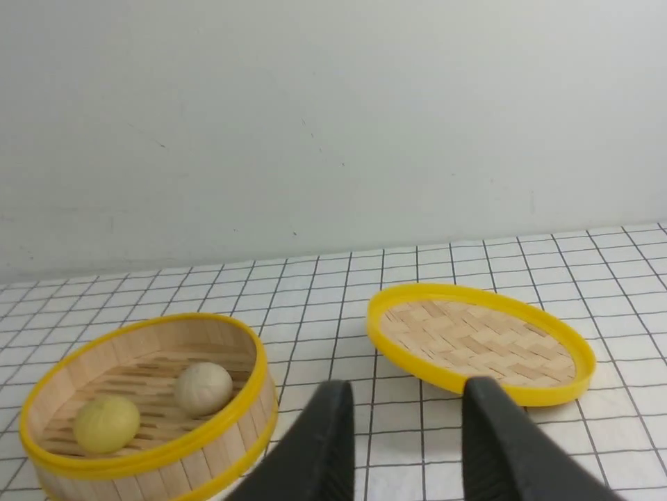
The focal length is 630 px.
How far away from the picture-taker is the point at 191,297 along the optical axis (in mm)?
876

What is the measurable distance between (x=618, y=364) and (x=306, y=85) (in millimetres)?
501

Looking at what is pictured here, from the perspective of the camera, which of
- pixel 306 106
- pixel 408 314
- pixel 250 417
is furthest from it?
pixel 306 106

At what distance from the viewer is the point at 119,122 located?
2.877 feet

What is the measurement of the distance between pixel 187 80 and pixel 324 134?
0.19 meters

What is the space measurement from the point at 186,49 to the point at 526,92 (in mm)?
431

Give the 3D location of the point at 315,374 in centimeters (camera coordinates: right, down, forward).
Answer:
(-1.9, 13.2, 67.1)

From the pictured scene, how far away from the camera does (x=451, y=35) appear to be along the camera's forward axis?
76.4 cm

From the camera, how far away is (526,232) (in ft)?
2.86

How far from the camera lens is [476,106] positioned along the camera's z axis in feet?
2.63

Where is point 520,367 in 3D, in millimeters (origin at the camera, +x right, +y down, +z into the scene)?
(180, 113, 592)

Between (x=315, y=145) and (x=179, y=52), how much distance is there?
0.668 feet

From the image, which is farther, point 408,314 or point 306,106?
point 306,106

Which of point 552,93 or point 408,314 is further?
point 552,93

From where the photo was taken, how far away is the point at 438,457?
53.3 centimetres

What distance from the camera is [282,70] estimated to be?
0.81 m

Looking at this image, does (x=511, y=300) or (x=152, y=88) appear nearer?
(x=511, y=300)

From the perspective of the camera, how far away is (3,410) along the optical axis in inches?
28.02

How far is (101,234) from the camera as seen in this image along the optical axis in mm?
969

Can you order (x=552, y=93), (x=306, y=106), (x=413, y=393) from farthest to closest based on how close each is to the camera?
(x=306, y=106), (x=552, y=93), (x=413, y=393)

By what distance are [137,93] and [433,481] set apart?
62.2 cm

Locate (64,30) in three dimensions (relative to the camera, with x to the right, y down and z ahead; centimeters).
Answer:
(-33.5, -27.5, 82.8)

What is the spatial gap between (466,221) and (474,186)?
0.179ft
